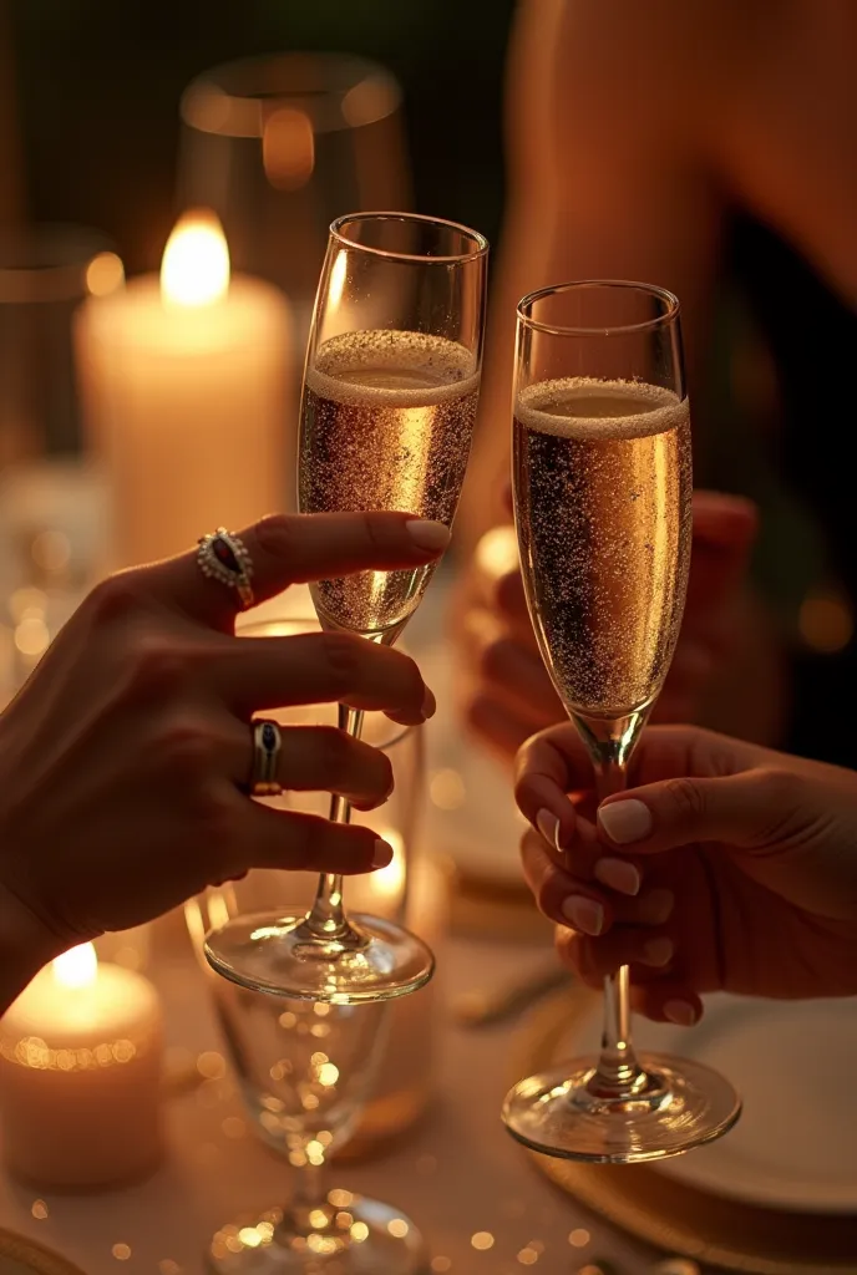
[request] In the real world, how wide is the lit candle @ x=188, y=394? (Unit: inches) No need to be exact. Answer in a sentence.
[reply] The span of the lit candle @ x=188, y=394 from edge to edge is 3 in.
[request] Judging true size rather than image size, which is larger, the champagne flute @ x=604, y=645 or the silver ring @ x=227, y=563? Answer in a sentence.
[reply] Between the champagne flute @ x=604, y=645 and the silver ring @ x=227, y=563, the one that would be longer end to end is the champagne flute.
